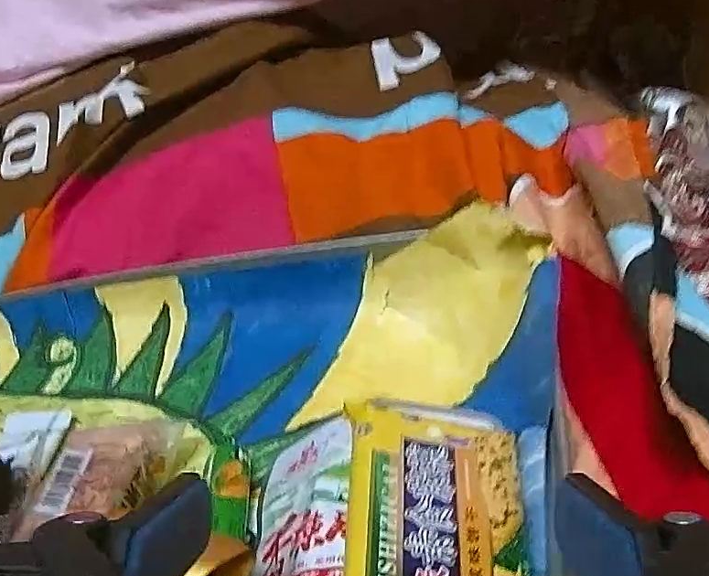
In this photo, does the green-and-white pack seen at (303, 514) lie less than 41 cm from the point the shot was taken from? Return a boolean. True
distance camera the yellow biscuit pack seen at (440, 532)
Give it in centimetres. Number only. 16.6
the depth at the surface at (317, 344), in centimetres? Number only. 29.4
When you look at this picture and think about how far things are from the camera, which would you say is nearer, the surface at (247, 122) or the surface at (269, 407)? surface at (269, 407)
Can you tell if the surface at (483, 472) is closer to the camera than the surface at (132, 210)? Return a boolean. True
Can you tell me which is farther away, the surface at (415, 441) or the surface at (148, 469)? surface at (148, 469)
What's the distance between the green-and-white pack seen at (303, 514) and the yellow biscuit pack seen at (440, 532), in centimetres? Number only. 4.6
